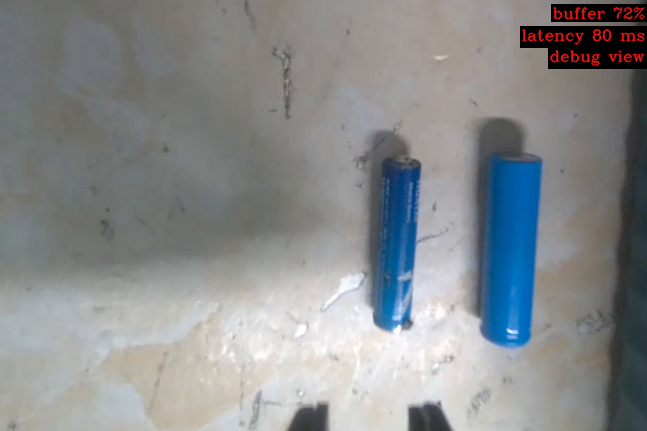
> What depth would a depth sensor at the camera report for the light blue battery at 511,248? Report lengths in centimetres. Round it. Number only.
13
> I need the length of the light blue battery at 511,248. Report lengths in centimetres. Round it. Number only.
5
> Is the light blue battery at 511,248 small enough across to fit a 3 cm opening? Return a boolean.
True
